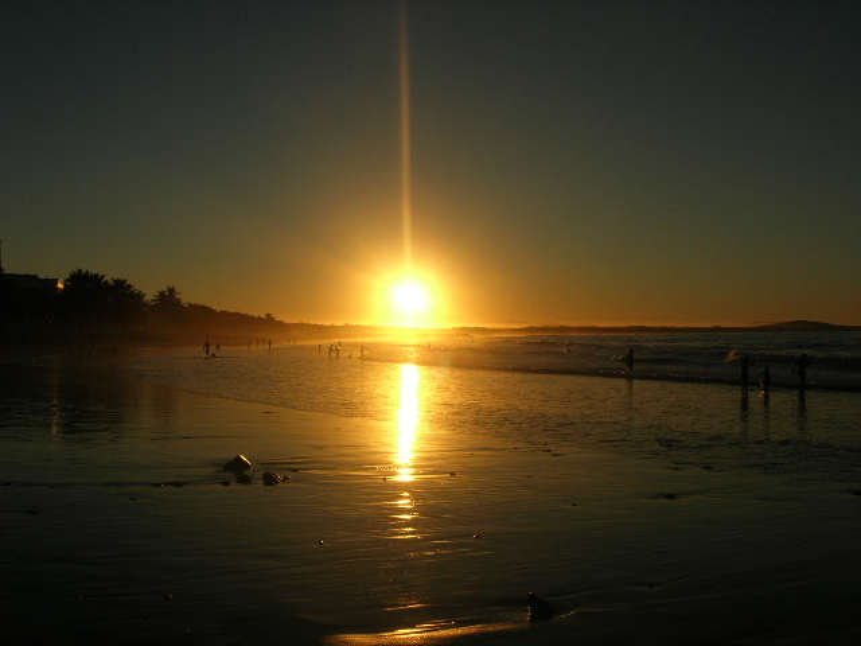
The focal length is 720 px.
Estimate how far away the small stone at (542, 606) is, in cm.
607.8
